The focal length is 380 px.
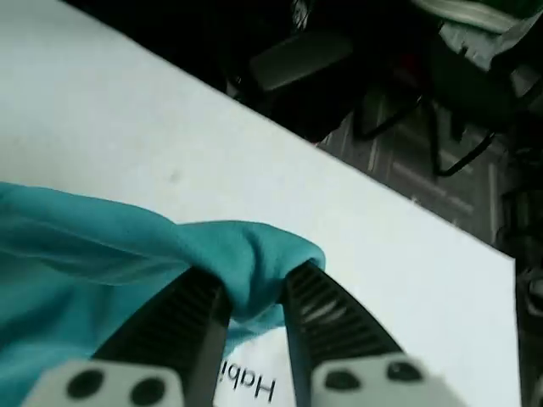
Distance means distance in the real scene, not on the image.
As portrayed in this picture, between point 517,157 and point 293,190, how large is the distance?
2032 mm

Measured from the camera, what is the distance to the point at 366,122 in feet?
5.46

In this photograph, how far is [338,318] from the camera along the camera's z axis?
0.10 m

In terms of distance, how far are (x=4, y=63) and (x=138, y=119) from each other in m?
0.14

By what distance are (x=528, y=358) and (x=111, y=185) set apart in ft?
5.43

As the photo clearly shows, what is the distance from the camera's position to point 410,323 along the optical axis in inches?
18.81

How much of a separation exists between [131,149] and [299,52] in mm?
394

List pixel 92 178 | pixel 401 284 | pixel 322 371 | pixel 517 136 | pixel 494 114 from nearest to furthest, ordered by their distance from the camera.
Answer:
pixel 322 371, pixel 92 178, pixel 401 284, pixel 494 114, pixel 517 136

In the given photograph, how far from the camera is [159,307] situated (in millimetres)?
103

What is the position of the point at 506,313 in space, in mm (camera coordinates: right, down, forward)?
(328, 159, 556)

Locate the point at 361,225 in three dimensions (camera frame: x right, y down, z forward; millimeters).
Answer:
(107, 28, 509)

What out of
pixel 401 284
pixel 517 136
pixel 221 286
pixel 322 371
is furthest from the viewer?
pixel 517 136

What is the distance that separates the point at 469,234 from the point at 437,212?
0.18 metres

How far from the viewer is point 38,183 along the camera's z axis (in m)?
0.36

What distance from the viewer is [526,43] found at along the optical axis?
1.58m

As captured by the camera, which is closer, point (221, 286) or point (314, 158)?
point (221, 286)

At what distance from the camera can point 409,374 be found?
0.251ft

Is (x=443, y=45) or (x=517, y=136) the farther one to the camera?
(x=517, y=136)

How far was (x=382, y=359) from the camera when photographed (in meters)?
0.08

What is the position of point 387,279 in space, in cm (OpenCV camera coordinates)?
(13.7, 9.7, 49.1)

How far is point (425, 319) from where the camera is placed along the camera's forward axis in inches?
19.31

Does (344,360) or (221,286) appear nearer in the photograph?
(344,360)

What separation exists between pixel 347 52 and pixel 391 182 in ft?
3.10
